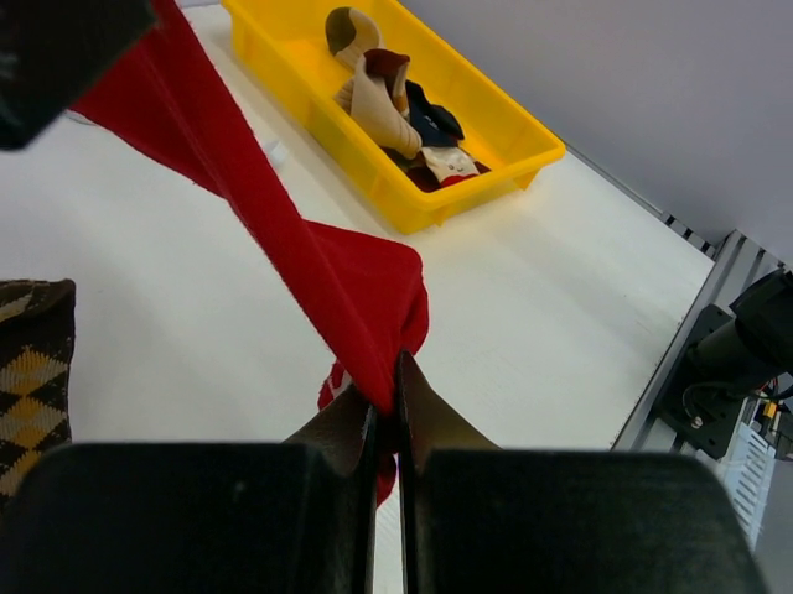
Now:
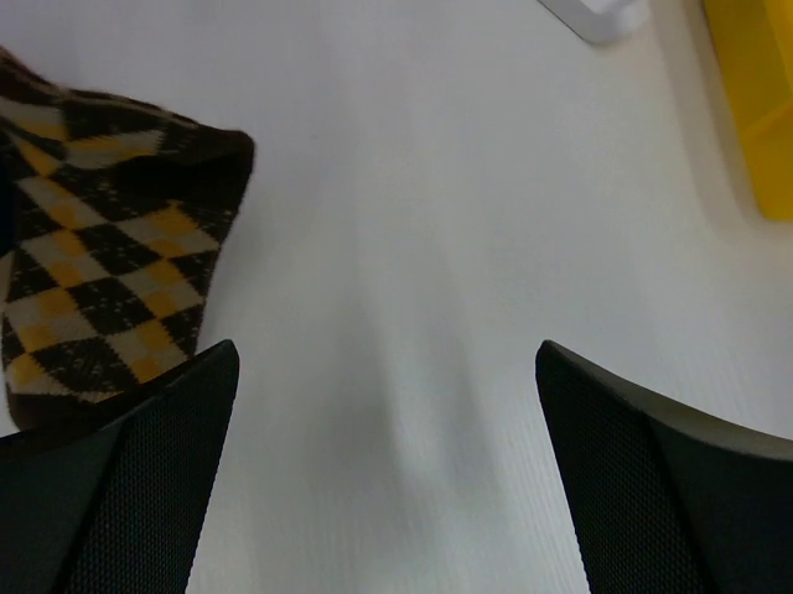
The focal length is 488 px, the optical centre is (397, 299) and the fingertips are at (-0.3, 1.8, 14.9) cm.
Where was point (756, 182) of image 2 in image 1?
[389, 216]
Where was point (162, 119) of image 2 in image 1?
[31, 286]
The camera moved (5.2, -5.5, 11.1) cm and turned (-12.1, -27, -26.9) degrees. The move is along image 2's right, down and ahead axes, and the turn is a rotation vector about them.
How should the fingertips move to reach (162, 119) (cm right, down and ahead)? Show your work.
Match in image 1: (31, 286)
Lens distortion: small
Corrected for the turn = (31, 286) rotated by (12.1, 27, 26.9) degrees = (355, 100)
Shift in x = 355 - 162 = 193 px
Pixels from centre = 355 - 397 = -42 px
Depth = (focal length · move right - pixels from centre · move ahead) / shift = (488 · 5.2 - (-42) · 11.1) / 193 = (2537.6 - (-466.2)) / 193 = 3003.8 / 193 = 15.6 cm
Right of the camera ≈ -7.6 cm
Down from the camera ≈ -5.9 cm
From the fingertips = (right, down, depth) - fingertips = (-7.6, -5.9, 15.6) - (-0.3, 1.8, 14.9) = (-7.3, -7.7, 0.7) cm
Between the fingers? no
